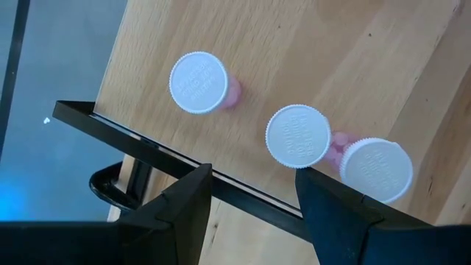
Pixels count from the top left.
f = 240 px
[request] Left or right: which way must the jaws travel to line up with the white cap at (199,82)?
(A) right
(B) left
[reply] B
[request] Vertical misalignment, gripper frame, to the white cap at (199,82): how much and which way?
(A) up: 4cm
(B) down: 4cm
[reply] A
